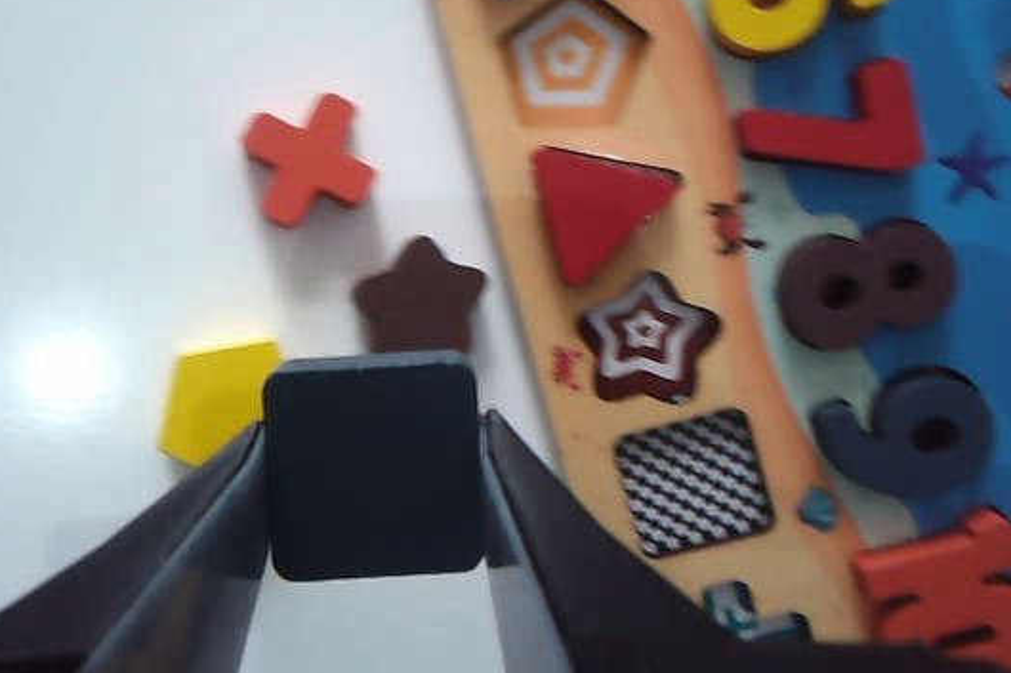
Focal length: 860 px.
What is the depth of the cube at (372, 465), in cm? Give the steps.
Real size ≈ 2.8 cm
Edges: (367, 356), (379, 577)
Apparent size = √((379 - 367)² + (577 - 356)²) = 221 px
Distance = focal length · real size / apparent size = 860 · 2.8 / 221 = 10.9 cm
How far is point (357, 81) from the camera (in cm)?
23.5
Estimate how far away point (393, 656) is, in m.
0.240
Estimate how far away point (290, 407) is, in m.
0.109
